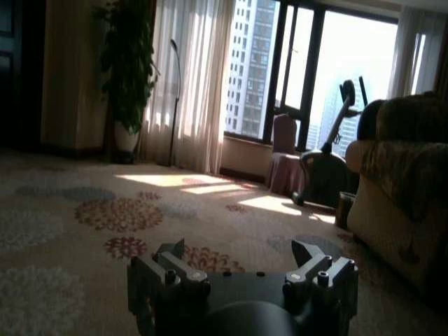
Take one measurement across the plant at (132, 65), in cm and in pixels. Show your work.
True span ≈ 64.6 cm
Edge pixels: (102, 68), (154, 64)
Apparent span = √((154 − 102)² + (68 − 64)²) = 52 px
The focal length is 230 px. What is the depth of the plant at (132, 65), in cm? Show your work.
Depth = focal length × true span / apparent span = 230 × 64.6 / 52 = 285.7 cm
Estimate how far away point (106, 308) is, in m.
0.812
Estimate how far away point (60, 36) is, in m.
2.687
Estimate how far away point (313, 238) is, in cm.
177.8
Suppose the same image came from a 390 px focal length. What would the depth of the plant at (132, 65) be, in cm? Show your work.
Depth = focal length × true span / apparent span = 390 × 64.6 / 52 = 484.5 cm
